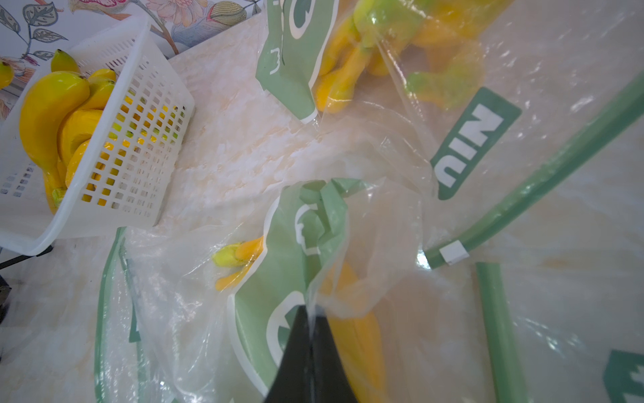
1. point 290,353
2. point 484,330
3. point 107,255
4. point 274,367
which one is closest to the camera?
point 290,353

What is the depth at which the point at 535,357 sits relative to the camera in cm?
13.0

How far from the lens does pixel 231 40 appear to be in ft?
1.197

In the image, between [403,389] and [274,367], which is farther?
[403,389]

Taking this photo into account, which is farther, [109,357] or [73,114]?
[73,114]

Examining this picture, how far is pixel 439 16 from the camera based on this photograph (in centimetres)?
12.4

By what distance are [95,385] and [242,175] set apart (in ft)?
0.914

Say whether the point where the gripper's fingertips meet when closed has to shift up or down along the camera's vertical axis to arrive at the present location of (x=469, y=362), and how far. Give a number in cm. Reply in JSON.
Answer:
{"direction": "down", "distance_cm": 4.9}

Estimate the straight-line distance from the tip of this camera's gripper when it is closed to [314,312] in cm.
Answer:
1.2

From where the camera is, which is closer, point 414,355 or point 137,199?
point 414,355

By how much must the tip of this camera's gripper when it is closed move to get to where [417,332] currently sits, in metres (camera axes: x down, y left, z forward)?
(0.040, -0.071, 0.060)

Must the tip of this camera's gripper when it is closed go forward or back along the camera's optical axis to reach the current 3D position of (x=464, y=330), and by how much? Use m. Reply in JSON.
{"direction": "forward", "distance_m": 0.051}

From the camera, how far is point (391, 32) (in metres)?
0.128

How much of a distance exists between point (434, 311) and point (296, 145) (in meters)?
0.185

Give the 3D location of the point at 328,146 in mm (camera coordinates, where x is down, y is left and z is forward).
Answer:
(-44, -14, 231)

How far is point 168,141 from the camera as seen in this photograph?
301 millimetres

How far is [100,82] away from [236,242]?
0.872ft

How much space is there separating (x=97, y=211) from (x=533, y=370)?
0.367 metres

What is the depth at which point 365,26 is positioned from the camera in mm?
134

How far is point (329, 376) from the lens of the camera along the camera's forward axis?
0.200 feet

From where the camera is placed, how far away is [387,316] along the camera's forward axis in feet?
0.542

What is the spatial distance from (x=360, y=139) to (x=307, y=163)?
0.191 ft

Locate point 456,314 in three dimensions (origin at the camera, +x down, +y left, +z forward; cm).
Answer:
(7.6, -9.5, 15.0)

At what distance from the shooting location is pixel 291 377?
6.1 centimetres

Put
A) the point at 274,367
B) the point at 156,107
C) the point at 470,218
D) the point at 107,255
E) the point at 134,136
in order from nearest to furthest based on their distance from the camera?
1. the point at 274,367
2. the point at 470,218
3. the point at 134,136
4. the point at 156,107
5. the point at 107,255

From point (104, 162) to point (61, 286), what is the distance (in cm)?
26.9

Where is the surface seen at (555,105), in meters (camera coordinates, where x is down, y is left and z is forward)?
(-0.059, -0.176, 0.164)
